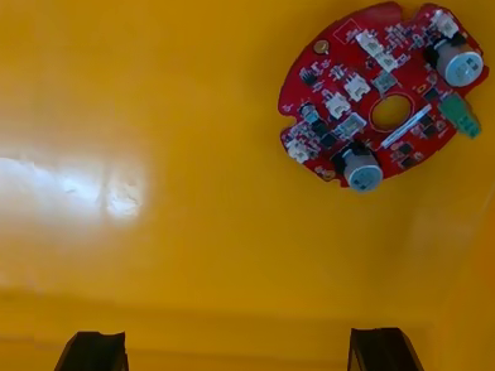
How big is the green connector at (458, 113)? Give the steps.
True size ~ 2.2 cm
Edges: (445, 99), (478, 134)
Apparent size = sqrt((478 - 445)**2 + (134 - 99)**2) = 48 px
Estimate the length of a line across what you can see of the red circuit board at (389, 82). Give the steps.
True size ~ 8.8 cm
Edges: (298, 161), (459, 23)
Apparent size = sqrt((459 - 298)**2 + (161 - 23)**2) = 212 px
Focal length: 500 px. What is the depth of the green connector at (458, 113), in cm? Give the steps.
Depth = focal length * true size / apparent size = 500 * 2.2 / 48 = 22.9 cm
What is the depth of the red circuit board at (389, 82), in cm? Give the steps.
Depth = focal length * true size / apparent size = 500 * 8.8 / 212 = 20.8 cm
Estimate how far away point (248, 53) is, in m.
0.217
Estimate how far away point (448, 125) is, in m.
0.232
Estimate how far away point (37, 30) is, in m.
0.212
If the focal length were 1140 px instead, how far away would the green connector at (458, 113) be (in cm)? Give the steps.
Depth = focal length * true size / apparent size = 1140 * 2.2 / 48 = 52.2 cm
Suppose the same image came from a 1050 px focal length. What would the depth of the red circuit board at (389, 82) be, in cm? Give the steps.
Depth = focal length * true size / apparent size = 1050 * 8.8 / 212 = 43.6 cm
